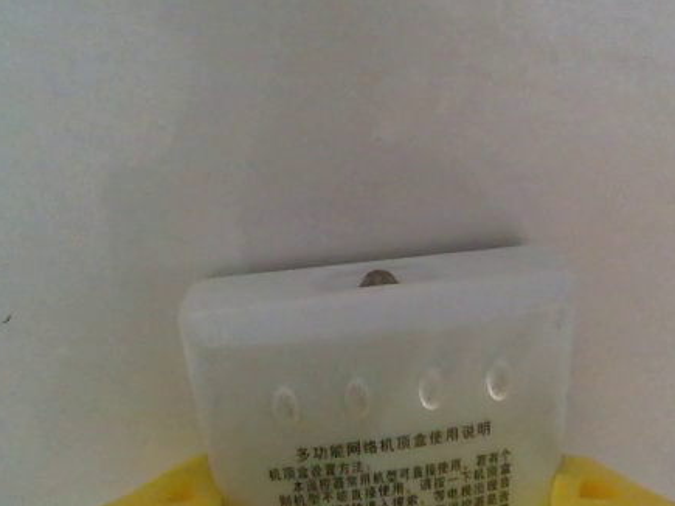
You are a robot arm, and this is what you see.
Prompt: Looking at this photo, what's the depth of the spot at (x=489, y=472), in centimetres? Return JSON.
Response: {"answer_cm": 7.5}

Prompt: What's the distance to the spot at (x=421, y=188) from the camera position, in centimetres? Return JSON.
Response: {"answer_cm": 8.0}

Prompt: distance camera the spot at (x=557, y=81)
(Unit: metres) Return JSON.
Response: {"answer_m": 0.076}

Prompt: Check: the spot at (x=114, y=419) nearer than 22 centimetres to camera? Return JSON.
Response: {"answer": true}

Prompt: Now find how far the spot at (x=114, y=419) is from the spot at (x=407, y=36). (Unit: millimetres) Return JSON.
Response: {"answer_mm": 67}

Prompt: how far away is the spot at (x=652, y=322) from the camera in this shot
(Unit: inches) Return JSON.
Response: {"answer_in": 3.6}

